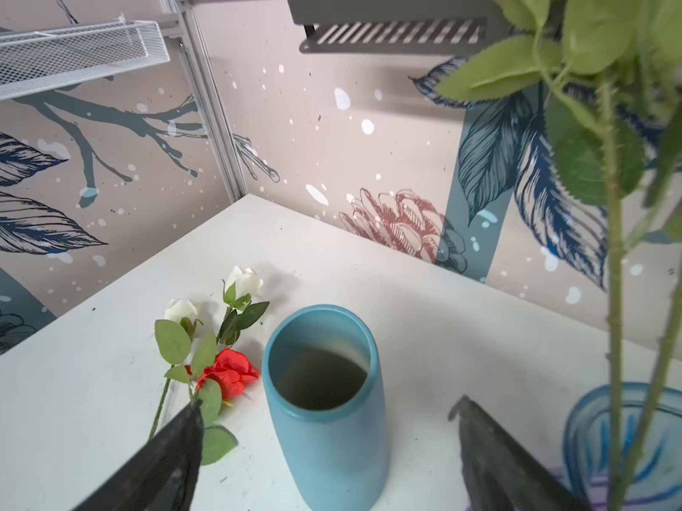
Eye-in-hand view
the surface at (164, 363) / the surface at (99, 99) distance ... 46cm
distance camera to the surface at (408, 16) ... 22cm
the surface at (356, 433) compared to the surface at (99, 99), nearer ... The surface at (356, 433)
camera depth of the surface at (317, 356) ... 22cm
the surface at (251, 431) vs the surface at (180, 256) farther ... The surface at (180, 256)
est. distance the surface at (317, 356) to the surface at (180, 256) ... 50cm
